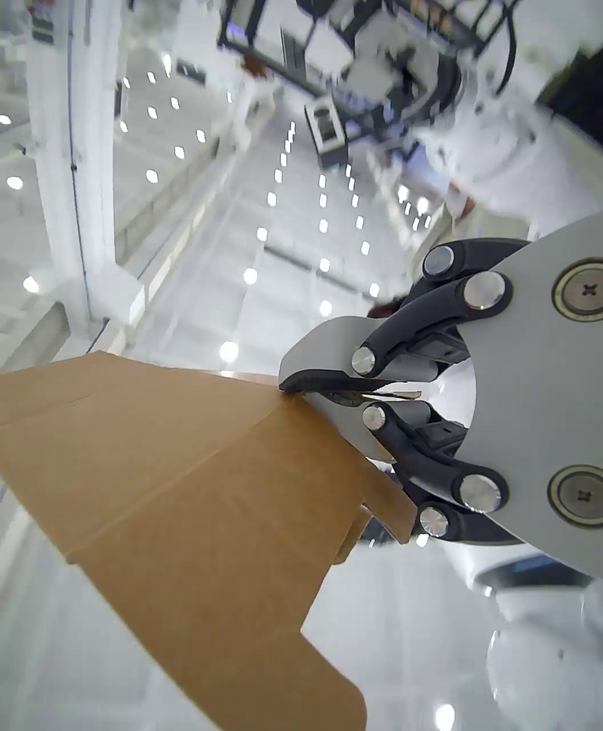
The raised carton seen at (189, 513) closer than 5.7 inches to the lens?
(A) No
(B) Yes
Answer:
(B) Yes
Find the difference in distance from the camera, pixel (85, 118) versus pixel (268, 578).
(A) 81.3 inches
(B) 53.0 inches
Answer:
(A) 81.3 inches
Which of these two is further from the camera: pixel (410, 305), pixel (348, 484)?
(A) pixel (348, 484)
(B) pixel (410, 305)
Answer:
(A) pixel (348, 484)
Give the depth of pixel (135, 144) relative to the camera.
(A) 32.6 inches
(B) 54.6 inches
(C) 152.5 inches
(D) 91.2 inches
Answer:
(C) 152.5 inches
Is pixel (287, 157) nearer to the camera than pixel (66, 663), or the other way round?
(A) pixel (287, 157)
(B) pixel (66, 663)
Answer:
(B) pixel (66, 663)
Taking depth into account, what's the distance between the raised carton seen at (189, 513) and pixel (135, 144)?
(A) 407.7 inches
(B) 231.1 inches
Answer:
(B) 231.1 inches
